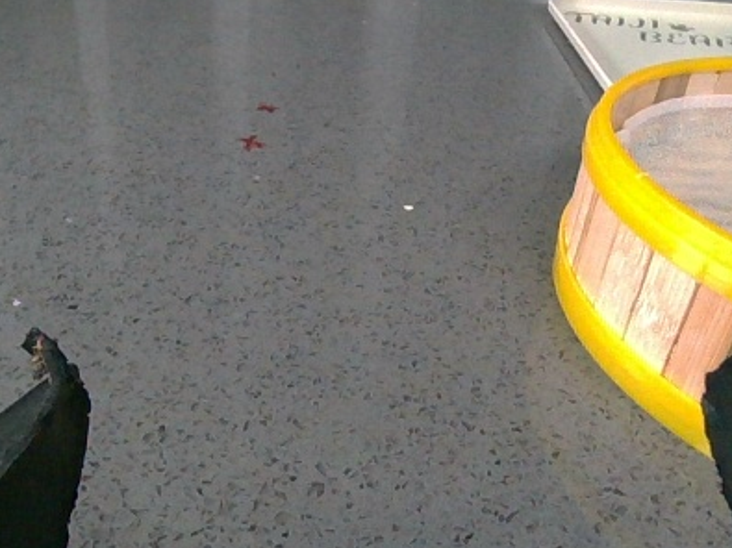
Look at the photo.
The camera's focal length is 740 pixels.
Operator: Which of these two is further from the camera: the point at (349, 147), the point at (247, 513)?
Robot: point at (349, 147)
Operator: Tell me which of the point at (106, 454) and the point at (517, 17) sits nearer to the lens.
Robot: point at (106, 454)
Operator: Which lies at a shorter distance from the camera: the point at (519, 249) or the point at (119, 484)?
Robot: point at (119, 484)
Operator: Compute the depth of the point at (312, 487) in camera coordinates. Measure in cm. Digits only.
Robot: 21.8
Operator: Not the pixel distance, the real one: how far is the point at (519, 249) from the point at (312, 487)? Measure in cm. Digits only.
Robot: 16.0
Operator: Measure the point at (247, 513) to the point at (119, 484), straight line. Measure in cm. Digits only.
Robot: 3.9
